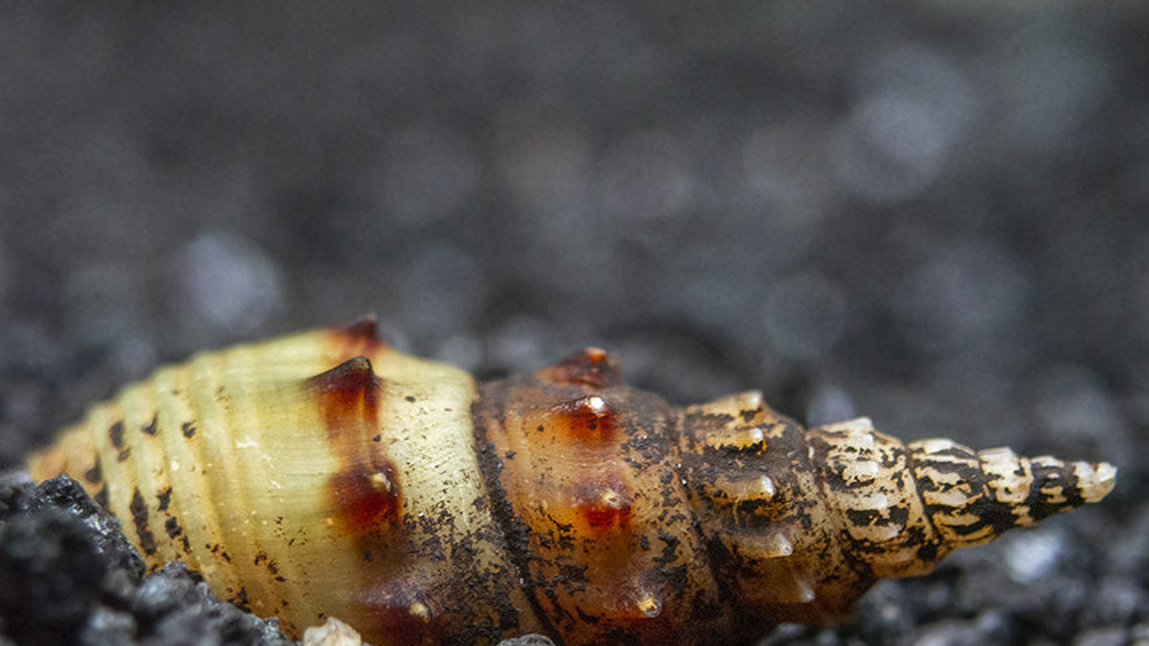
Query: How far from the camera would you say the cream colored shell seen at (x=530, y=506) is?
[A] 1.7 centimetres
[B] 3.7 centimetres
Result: B
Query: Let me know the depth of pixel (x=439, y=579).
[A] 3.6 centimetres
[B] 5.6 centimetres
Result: A
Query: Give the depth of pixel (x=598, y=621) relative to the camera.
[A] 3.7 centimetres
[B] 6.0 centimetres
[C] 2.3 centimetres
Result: A
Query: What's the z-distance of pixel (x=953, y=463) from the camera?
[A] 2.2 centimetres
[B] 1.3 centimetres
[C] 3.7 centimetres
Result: C
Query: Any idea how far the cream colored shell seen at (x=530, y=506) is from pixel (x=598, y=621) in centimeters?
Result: 0.3 centimetres
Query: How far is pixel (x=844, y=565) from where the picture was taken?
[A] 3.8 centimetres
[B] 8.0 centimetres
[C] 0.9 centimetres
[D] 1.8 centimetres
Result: A
